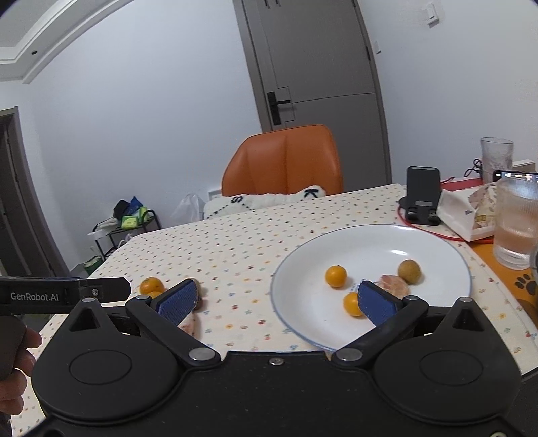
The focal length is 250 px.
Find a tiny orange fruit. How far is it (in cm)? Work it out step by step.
Position in the image: (335, 275)
Endpoints: (324, 276), (346, 276)
Apparent span = 346 - 324 = 22 px
True span ≈ 2.4 cm
Depth = focal length · true span / apparent span = 250 · 2.4 / 22 = 27.3 cm
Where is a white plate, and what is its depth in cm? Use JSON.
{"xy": [309, 307], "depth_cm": 25.1}
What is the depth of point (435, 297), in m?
0.21
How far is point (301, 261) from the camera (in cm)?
29.6
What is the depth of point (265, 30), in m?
1.36
